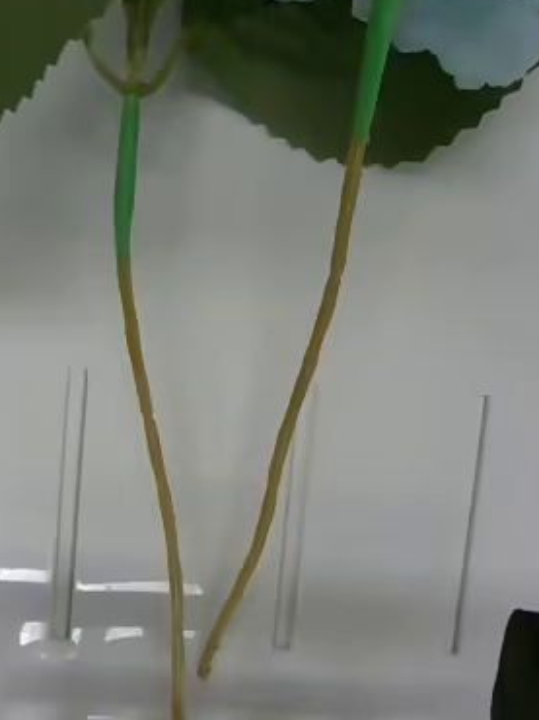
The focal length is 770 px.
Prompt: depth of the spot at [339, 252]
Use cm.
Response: 20.0cm

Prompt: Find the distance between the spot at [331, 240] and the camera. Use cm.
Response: 20.1cm

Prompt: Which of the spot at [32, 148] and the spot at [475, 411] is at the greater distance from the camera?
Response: the spot at [475, 411]

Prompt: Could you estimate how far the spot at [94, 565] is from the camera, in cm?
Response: 21.1cm

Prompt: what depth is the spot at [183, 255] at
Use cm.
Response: 19.6cm

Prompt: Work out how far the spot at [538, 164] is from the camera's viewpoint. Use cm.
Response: 20.4cm

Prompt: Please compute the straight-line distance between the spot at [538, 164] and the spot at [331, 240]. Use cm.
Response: 5.9cm

